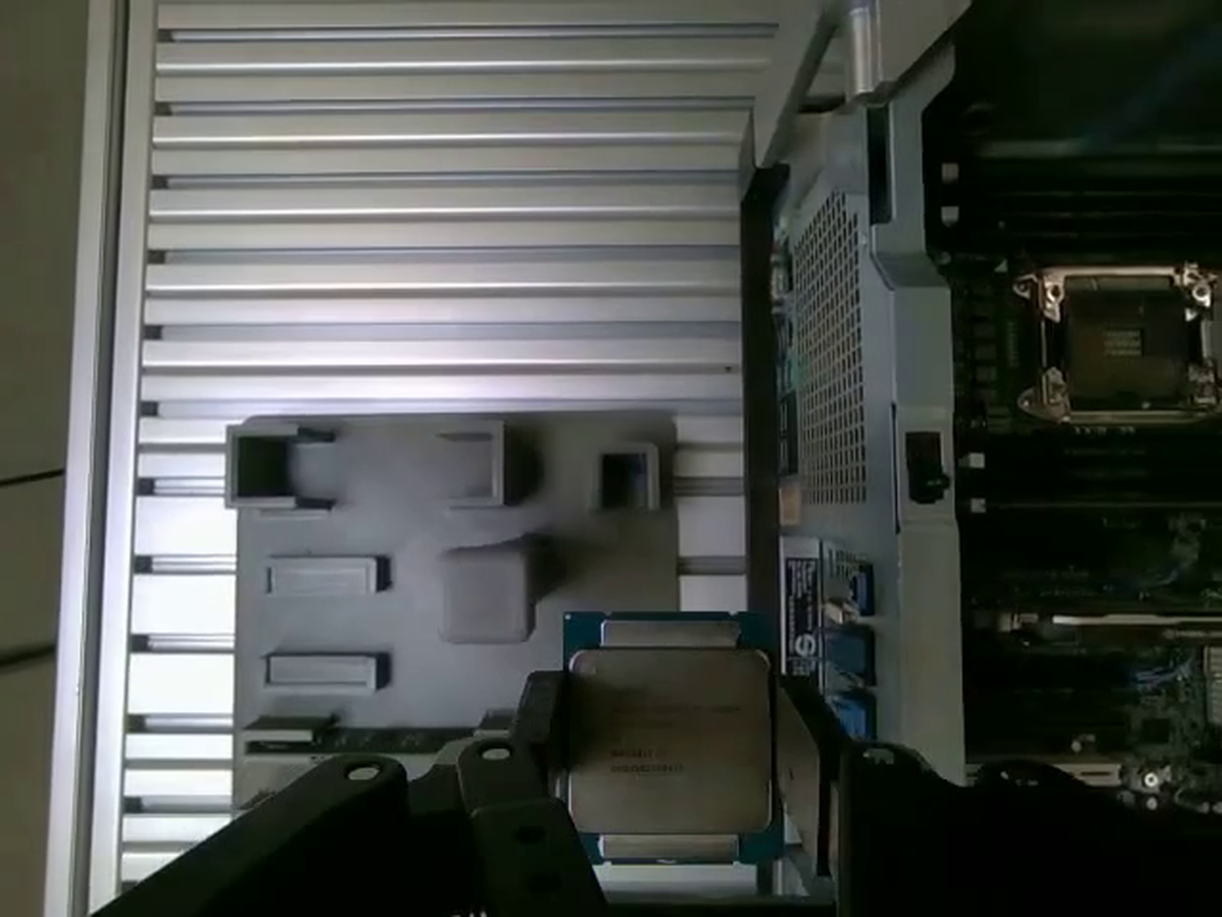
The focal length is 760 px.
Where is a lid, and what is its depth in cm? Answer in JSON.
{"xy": [667, 736], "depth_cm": 15.9}
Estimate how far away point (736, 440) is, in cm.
38.0
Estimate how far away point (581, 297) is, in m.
0.385
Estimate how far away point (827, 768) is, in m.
0.118
